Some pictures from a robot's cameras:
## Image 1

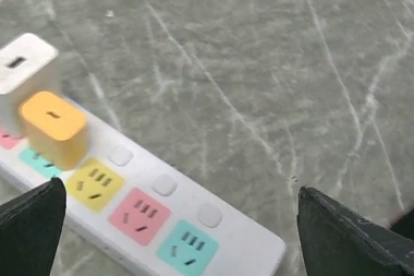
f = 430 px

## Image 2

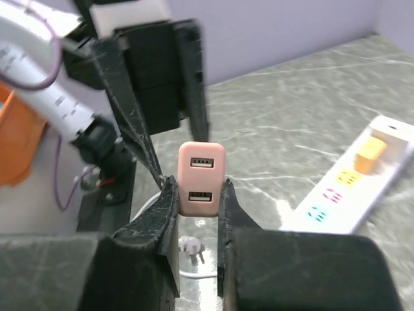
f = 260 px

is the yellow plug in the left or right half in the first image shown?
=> Left
